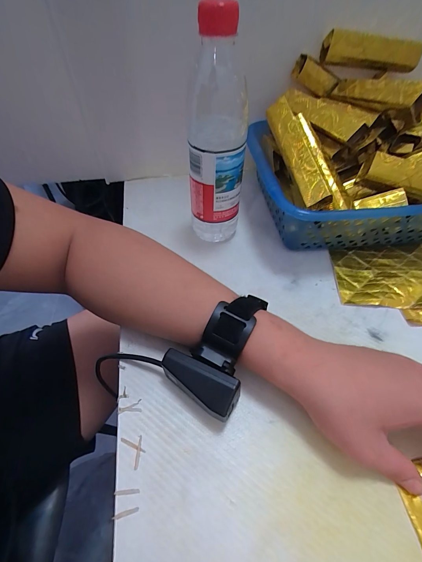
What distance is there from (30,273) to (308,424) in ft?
0.936

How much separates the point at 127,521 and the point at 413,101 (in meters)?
0.458

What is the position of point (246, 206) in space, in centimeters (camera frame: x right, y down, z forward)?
(5.5, -11.5, 41.9)

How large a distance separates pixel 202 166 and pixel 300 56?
217mm

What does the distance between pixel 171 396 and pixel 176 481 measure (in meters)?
0.064

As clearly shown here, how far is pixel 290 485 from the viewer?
0.663ft

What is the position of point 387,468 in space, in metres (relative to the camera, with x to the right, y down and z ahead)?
(0.128, 0.135, 0.190)

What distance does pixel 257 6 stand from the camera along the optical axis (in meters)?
0.204

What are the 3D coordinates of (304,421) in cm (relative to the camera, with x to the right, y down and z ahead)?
(8.2, 12.3, 23.2)

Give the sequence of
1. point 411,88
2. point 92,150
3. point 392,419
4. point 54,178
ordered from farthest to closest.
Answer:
point 54,178
point 92,150
point 411,88
point 392,419

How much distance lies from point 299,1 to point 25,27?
9.33 inches

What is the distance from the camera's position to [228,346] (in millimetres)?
220

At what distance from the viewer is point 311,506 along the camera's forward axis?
0.638 ft

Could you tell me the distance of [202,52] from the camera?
235 mm

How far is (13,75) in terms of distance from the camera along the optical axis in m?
0.289

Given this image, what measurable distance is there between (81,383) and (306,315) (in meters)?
0.371

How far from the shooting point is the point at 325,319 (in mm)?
299

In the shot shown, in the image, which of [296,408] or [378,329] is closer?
[296,408]

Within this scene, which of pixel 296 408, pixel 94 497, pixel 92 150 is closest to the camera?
pixel 296 408

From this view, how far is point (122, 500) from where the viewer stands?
0.198 m

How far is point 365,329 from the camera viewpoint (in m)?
0.289

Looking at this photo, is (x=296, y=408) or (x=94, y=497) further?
(x=94, y=497)

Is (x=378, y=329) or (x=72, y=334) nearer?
(x=378, y=329)
